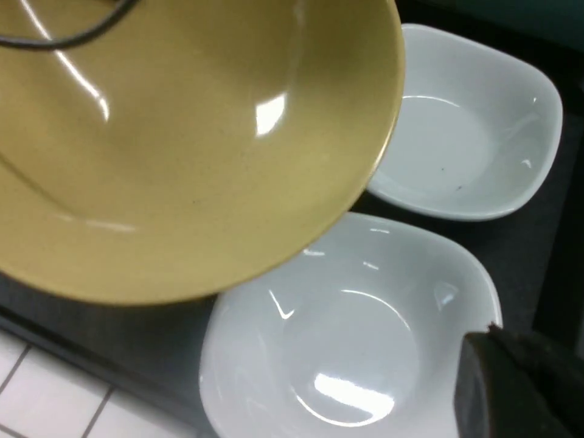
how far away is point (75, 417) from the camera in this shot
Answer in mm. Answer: about 260 millimeters
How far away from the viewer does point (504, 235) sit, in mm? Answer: about 301 millimeters
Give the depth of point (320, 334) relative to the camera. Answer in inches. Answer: about 10.6 inches
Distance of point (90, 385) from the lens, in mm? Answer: about 266 millimeters
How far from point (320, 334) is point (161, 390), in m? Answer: about 0.080 meters
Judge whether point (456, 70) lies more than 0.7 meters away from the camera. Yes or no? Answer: no
